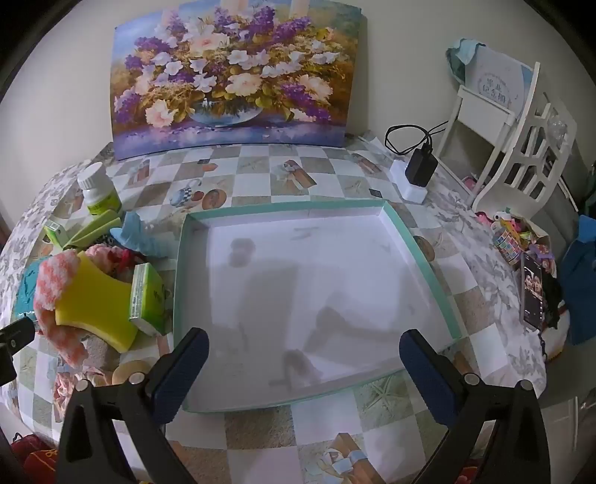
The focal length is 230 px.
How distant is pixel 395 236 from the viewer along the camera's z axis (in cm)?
31.7

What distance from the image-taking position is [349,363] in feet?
0.685

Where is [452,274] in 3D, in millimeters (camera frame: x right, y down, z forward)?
(234, 19, 299)

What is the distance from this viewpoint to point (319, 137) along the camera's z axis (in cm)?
47.9

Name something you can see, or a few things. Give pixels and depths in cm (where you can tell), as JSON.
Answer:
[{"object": "yellow sponge", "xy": [95, 301]}, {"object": "flower painting", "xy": [239, 74], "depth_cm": 35.2}, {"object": "phone", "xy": [533, 290]}, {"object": "white block", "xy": [410, 191], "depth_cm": 39.1}]

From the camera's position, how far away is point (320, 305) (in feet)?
0.797

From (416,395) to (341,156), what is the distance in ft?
1.533

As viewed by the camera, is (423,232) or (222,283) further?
(423,232)

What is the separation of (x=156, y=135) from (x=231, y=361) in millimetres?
523

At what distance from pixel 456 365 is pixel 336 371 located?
6.26 inches

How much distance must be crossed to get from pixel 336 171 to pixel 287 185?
11.4cm

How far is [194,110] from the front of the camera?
0.386 metres

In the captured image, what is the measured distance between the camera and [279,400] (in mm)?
180

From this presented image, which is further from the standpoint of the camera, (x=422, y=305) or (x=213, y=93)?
(x=213, y=93)

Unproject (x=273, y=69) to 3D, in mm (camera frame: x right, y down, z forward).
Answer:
(-62, -413, 357)

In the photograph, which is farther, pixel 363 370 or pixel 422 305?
pixel 422 305

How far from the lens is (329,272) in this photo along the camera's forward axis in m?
0.270

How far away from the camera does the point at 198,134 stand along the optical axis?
424 mm
